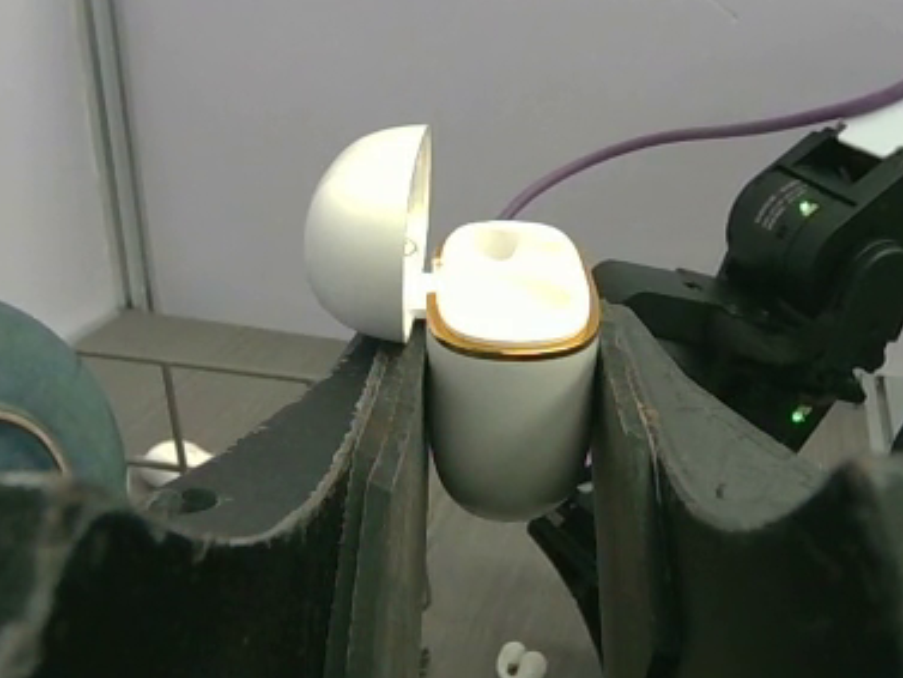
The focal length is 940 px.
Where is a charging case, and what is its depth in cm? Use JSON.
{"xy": [508, 305], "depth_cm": 11.9}
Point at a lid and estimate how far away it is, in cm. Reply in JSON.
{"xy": [370, 214], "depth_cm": 11.3}
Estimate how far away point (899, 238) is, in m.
0.38
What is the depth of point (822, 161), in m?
0.41
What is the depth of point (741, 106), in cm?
76.7
